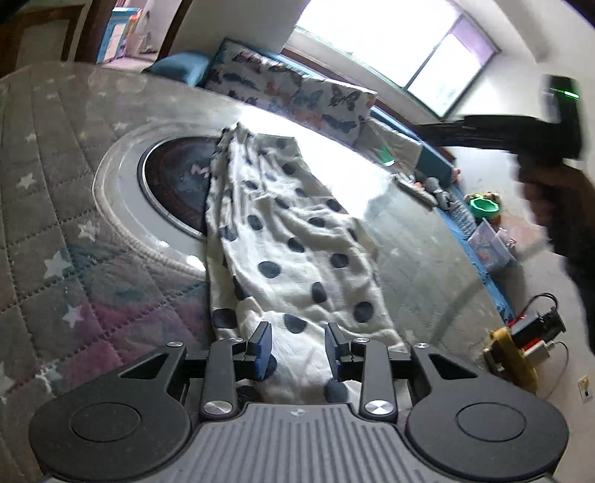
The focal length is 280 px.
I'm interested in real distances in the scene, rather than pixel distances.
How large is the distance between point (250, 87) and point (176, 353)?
5.922 feet

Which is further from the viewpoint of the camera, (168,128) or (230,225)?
(168,128)

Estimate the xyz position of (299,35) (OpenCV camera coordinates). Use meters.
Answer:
(0.010, -2.029, 1.851)

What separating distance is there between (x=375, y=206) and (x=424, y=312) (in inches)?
9.07

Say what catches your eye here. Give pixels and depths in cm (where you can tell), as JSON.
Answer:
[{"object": "grey star-quilted table cover", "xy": [55, 185]}, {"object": "power strip", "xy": [520, 334], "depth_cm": 37.0}, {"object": "round dark inset", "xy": [174, 182], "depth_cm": 27.2}]

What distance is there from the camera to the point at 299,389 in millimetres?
152

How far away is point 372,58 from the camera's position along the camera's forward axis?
7.234 ft

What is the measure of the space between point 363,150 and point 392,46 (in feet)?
5.045

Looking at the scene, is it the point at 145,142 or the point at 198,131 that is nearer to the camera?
the point at 145,142

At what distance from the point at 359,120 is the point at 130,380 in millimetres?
2106

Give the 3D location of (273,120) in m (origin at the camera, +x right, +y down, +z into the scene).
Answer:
(-0.055, -0.315, 0.554)

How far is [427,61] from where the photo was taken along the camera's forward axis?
2.203m

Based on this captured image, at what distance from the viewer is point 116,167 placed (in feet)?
0.780

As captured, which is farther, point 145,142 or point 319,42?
point 319,42

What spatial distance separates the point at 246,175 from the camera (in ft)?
1.075

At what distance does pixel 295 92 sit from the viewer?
1.596 metres

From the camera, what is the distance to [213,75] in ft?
4.493

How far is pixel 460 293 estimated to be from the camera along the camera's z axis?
44.6 cm
